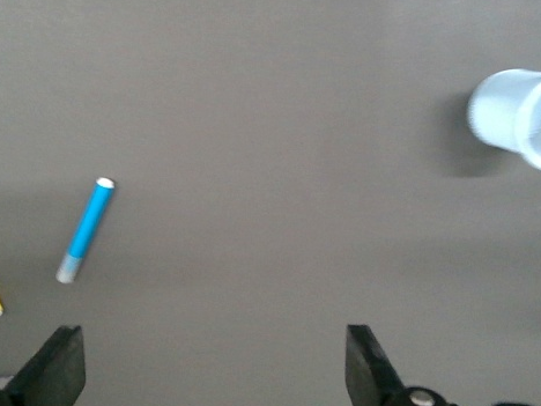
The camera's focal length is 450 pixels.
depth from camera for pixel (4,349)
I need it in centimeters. 52.3 centimetres
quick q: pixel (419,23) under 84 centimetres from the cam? yes
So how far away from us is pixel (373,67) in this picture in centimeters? 46.4 centimetres
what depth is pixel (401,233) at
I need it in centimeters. 52.0 centimetres
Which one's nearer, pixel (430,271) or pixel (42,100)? pixel (42,100)
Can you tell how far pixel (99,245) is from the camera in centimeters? 49.5 centimetres
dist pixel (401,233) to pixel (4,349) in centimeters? 49.2 centimetres
